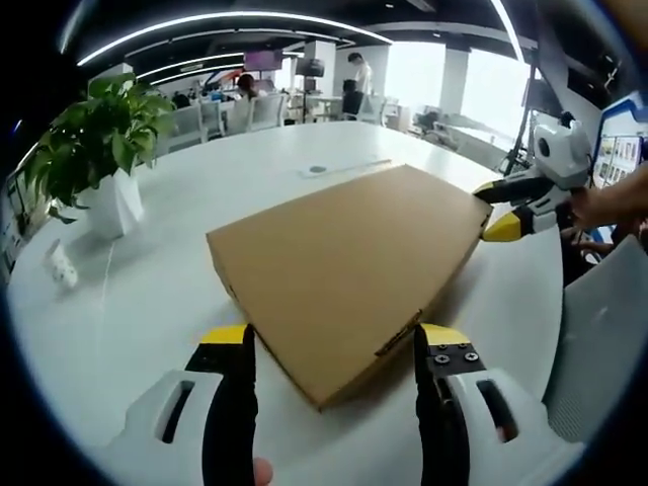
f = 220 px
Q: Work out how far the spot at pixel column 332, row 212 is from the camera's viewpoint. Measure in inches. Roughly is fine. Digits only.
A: 7
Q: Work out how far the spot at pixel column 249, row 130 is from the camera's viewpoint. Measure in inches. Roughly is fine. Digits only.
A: 75
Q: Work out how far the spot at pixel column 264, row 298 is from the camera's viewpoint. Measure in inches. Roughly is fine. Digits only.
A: 5
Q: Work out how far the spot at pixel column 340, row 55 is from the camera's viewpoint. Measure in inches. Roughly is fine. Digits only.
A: 191
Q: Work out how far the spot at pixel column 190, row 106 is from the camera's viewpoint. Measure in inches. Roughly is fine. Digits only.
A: 59
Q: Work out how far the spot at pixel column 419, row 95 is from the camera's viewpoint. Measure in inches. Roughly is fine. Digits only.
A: 161
